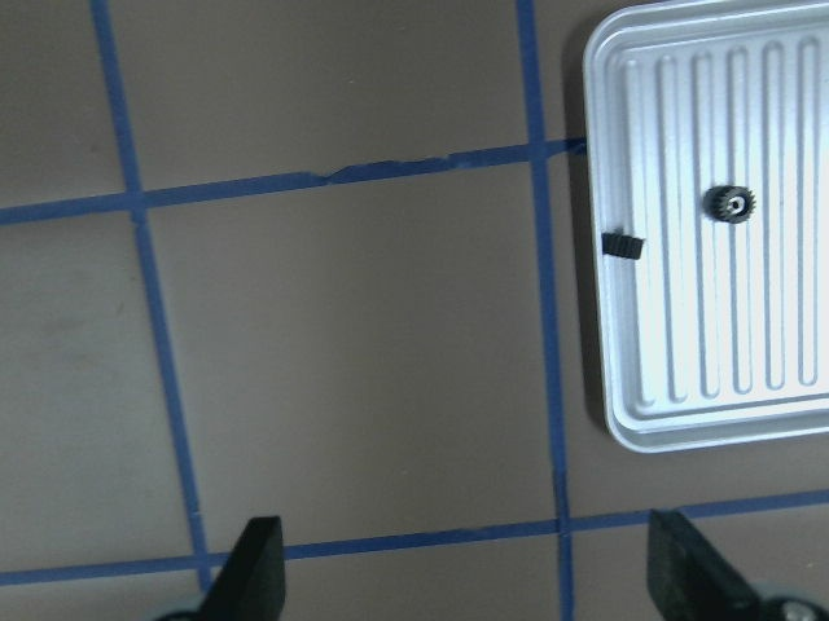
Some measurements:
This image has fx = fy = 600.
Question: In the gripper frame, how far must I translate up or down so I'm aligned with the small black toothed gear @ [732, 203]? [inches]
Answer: 3.9 in up

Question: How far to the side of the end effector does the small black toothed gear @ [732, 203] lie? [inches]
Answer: 6.8 in to the right

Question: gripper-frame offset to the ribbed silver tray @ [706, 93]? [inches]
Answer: 6.0 in to the right, 6.3 in up, 8.0 in forward

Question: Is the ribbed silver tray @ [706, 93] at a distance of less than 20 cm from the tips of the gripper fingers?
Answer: Nope

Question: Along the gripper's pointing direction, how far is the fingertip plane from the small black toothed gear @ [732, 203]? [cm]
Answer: 20.4 cm

